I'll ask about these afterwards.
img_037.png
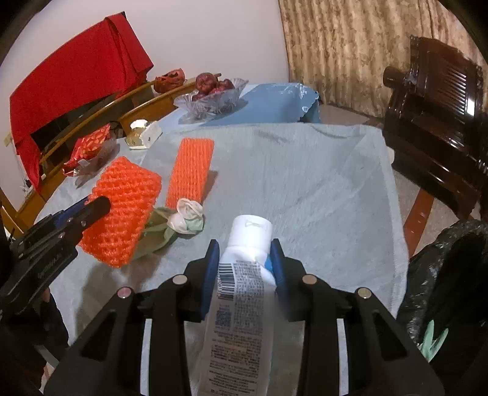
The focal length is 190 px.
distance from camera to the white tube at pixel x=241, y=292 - 3.4 in
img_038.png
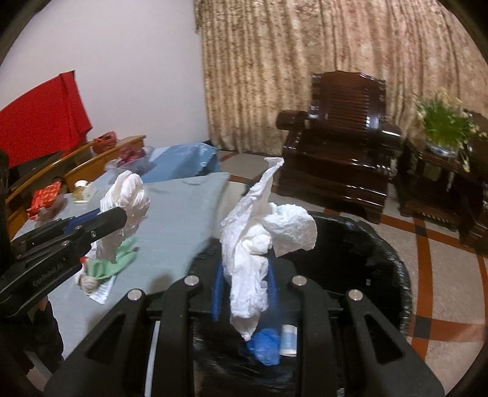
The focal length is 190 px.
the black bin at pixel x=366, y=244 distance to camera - 10.6 in
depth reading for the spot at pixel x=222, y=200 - 19.0 in
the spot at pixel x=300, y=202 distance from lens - 51.3 in
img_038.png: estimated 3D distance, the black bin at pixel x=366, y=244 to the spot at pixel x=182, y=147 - 41.0 in
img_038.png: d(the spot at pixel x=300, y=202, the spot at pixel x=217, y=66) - 80.6 in
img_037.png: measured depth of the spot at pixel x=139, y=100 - 41.1 in
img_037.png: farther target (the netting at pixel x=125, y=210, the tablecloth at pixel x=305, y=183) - the tablecloth
